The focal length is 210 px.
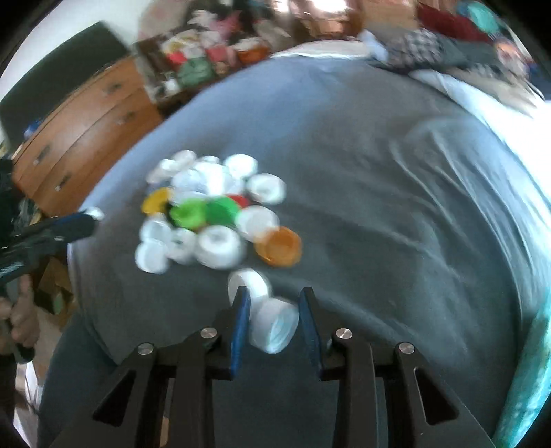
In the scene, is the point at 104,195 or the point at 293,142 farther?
the point at 104,195

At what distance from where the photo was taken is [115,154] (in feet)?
2.54

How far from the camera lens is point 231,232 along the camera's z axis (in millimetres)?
165

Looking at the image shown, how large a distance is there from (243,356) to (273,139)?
0.858 feet

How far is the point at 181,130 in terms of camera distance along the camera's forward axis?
0.36 m

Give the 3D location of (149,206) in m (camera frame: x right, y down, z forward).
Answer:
(-0.140, -0.036, 0.215)

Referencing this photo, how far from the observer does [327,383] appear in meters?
0.10

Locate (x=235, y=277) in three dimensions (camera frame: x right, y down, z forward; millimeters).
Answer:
(-22, 25, 130)

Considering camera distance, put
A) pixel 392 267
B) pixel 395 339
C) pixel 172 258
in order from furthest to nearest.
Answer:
pixel 172 258
pixel 392 267
pixel 395 339

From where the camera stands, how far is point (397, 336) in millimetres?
110

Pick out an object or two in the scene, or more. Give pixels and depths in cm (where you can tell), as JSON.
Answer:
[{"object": "wooden dresser", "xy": [86, 121]}, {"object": "small white cap", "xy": [274, 329], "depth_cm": 10.2}, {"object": "teal basket", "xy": [530, 379]}]

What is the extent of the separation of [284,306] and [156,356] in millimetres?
68

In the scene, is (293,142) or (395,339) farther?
(293,142)

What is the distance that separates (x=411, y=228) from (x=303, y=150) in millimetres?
158

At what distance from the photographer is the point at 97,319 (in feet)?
0.55

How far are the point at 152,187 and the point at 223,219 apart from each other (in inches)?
6.38

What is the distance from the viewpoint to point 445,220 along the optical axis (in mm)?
151

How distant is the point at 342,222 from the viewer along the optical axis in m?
0.17
